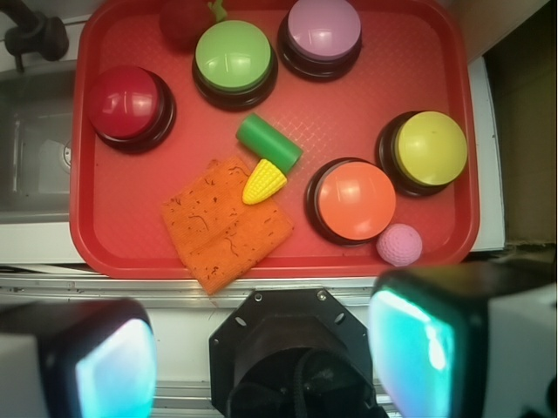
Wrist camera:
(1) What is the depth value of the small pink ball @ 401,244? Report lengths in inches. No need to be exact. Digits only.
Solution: 10
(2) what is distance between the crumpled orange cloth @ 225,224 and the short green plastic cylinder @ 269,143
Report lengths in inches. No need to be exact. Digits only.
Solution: 3
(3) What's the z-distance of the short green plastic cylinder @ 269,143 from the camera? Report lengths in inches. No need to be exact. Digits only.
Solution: 10
